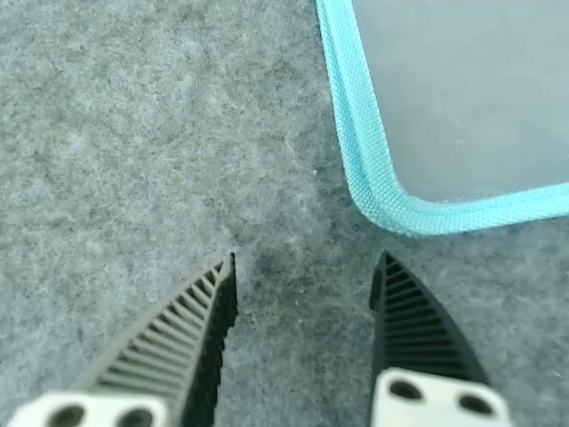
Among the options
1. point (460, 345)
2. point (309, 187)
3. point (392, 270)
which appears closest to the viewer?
point (460, 345)

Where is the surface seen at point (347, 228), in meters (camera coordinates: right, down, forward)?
(0.027, 0.004, 0.166)

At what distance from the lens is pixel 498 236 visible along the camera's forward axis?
0.159 m

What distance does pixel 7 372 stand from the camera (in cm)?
16.5

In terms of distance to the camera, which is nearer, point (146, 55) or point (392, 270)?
point (392, 270)

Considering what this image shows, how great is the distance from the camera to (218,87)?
0.599ft

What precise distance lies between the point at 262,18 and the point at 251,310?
13.3 cm

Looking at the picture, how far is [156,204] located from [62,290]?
2.10 inches

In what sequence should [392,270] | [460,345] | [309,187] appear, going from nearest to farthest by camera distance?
[460,345]
[392,270]
[309,187]

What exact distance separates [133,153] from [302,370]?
118 mm

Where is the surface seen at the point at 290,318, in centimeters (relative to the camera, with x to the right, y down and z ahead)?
(0.3, 4.0, 16.0)

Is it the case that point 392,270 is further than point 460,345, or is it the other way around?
point 392,270

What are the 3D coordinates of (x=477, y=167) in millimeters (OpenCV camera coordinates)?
(79, -20, 164)

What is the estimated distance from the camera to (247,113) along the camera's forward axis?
17.9 centimetres

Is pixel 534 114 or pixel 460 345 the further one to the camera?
pixel 534 114

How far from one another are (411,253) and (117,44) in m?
0.164

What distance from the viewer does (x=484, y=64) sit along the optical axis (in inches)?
6.80

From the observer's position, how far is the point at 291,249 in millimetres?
166

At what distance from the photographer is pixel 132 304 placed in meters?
0.167

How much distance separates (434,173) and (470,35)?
6.5 cm

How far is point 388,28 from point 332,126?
0.051m

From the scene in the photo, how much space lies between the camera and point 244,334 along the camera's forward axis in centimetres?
16.0

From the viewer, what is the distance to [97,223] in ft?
0.574
